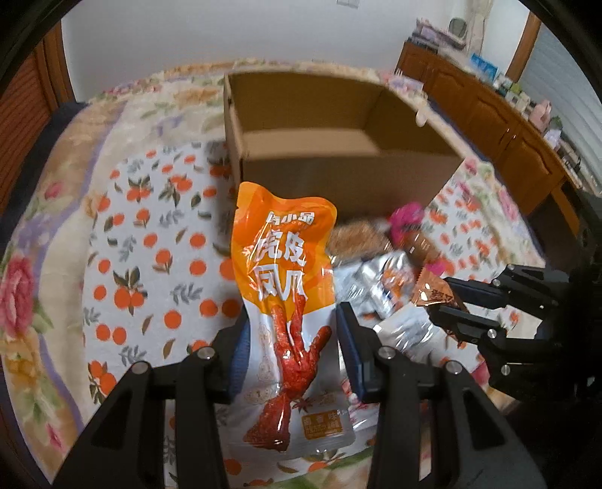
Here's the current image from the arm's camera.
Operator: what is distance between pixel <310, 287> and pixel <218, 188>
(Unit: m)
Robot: That's roughly 0.244 meters.
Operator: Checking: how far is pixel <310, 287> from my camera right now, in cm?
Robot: Approximately 12.8 centimeters.
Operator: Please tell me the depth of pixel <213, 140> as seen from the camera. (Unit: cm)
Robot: Approximately 36.4 centimeters.
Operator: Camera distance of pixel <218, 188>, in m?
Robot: It's about 0.309 meters away.
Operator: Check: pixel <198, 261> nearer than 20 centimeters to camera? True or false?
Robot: False.
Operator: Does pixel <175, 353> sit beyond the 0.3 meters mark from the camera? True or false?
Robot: False.
